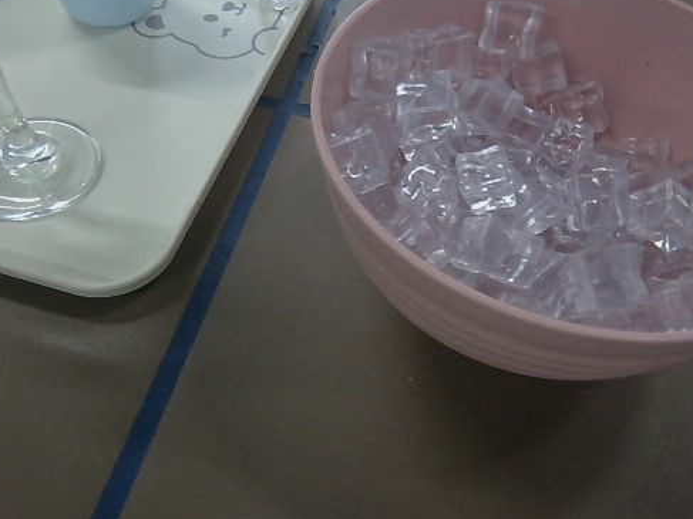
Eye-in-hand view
Query: Can you tell how far the spot at x=138, y=498 is from the camera?
A) 12 cm B) 25 cm C) 6 cm
Result: B)
Query: Is it the case that the spot at x=54, y=59 is closer to the camera than the spot at x=283, y=302?
A) No B) Yes
Result: A)
Query: Depth reading at the spot at x=605, y=206?
A) 6 cm B) 13 cm C) 3 cm D) 28 cm
Result: D)
Query: Which of the spot at x=271, y=340 and the spot at x=588, y=265 is at the front, depth-wise?
A) the spot at x=271, y=340 B) the spot at x=588, y=265
Result: B)
Query: Let me know the depth of the spot at x=501, y=78.
A) 68 cm B) 31 cm C) 46 cm D) 21 cm
Result: B)
